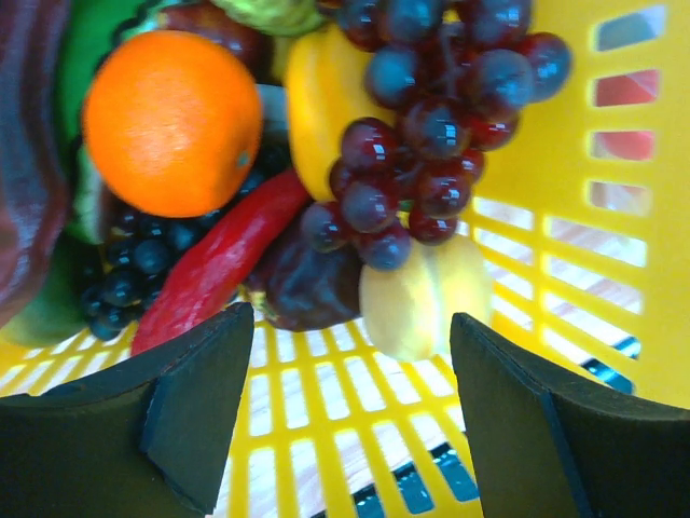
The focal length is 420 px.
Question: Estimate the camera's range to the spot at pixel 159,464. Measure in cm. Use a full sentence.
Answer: Looking through the camera, the spot at pixel 159,464 is about 7.9 centimeters away.

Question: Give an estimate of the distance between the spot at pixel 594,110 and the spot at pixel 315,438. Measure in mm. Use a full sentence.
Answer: A straight line from the spot at pixel 594,110 to the spot at pixel 315,438 would be 149 millimeters long.

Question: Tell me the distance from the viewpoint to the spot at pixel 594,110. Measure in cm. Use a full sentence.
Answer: In camera coordinates, the spot at pixel 594,110 has a depth of 12.8 centimeters.

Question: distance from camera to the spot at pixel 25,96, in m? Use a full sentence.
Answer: In this image, the depth of the spot at pixel 25,96 is roughly 0.160 meters.

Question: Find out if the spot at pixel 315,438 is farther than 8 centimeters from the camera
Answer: yes

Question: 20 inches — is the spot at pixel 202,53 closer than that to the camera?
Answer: yes

